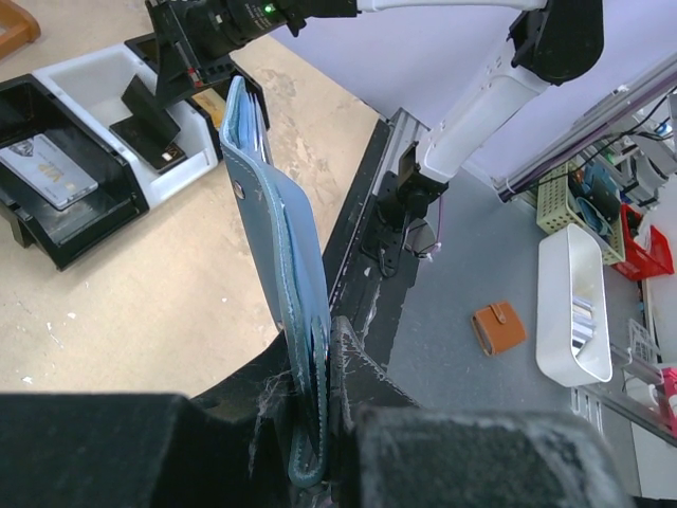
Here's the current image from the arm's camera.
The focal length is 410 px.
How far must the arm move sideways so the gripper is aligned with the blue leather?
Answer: left: 10 millimeters
